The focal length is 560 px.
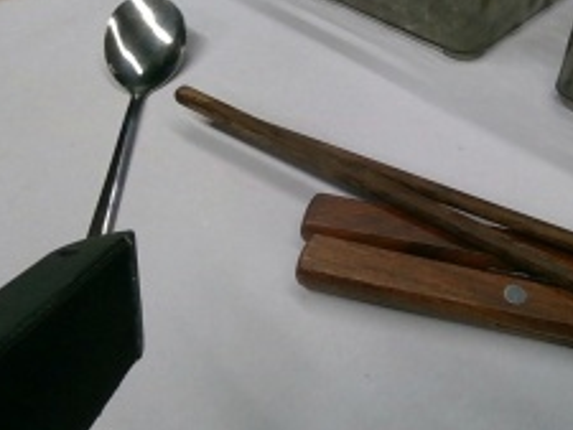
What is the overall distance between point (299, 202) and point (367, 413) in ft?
0.249

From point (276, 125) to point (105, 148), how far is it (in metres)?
0.068

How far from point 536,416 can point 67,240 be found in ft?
0.497

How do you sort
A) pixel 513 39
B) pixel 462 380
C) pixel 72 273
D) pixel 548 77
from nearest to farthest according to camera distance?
pixel 72 273, pixel 462 380, pixel 548 77, pixel 513 39

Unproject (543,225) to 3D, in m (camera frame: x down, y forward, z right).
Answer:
(0.003, 0.153, 0.075)

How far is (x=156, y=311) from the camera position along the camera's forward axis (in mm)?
167

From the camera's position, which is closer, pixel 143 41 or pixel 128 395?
pixel 128 395

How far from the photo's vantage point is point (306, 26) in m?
0.263

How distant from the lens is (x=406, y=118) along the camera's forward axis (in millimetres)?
210

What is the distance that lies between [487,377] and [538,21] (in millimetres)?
180

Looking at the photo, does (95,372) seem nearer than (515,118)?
Yes

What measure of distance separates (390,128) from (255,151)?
0.052 m

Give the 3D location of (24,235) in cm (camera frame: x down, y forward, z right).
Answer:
(0.7, 19.5, -8.7)

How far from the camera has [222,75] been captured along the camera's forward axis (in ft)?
0.801

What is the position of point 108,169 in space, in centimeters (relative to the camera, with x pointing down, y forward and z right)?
(-1.7, 21.2, -6.5)

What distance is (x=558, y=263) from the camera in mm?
146

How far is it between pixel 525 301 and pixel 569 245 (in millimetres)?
23

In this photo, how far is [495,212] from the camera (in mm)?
159

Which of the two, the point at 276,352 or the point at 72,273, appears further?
the point at 276,352

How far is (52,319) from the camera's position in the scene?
0.227 feet

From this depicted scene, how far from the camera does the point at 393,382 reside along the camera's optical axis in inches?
5.57

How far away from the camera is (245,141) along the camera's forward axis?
21.3 centimetres

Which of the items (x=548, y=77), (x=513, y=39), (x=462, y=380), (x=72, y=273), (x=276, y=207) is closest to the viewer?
(x=72, y=273)
